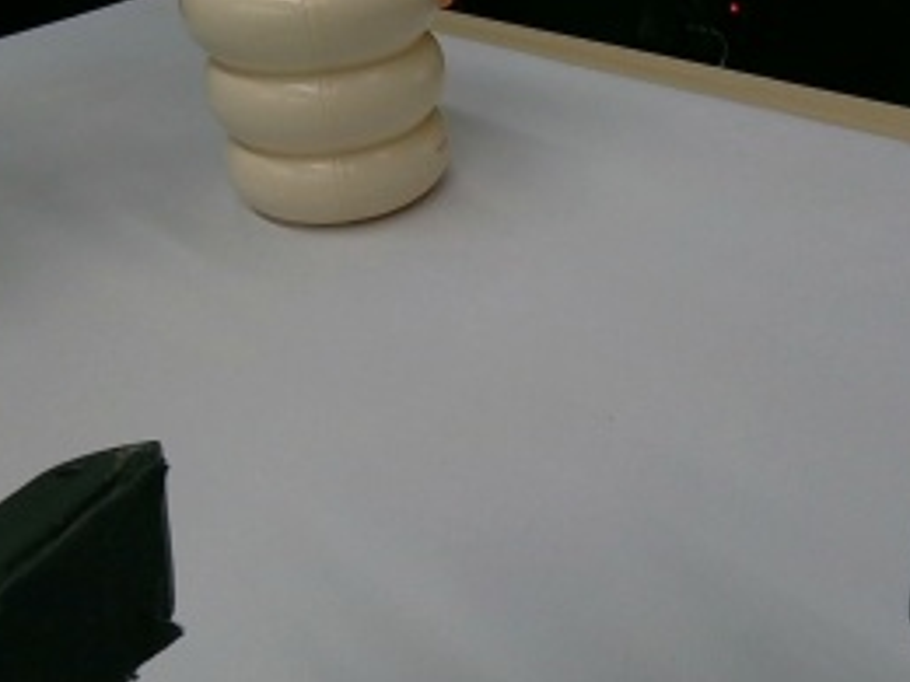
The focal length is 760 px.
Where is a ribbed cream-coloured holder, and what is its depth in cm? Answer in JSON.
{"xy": [323, 54], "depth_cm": 28.2}
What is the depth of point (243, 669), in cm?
18.3
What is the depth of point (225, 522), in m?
0.217
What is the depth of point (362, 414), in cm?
24.5
